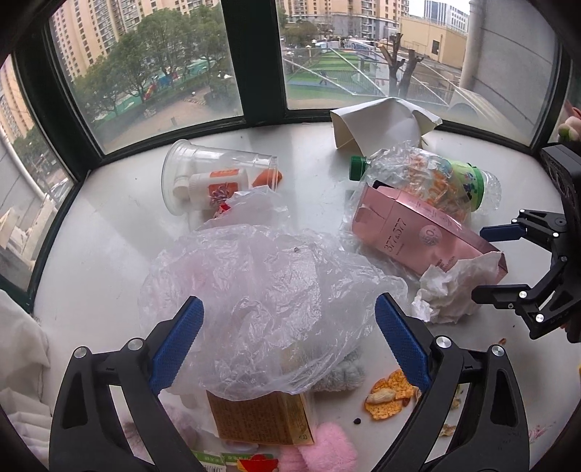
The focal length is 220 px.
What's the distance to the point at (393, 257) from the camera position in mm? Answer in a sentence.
I'd say 206 millimetres.
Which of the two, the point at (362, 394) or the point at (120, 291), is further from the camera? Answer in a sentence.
The point at (120, 291) is deeper.
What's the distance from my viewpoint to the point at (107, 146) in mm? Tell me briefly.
Roughly 392 millimetres from the viewpoint.
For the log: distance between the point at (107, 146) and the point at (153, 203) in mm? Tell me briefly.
319 millimetres or so.
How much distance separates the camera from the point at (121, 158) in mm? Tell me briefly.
About 406 millimetres from the camera.
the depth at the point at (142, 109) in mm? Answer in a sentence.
The point at (142, 109) sits about 341 millimetres away.
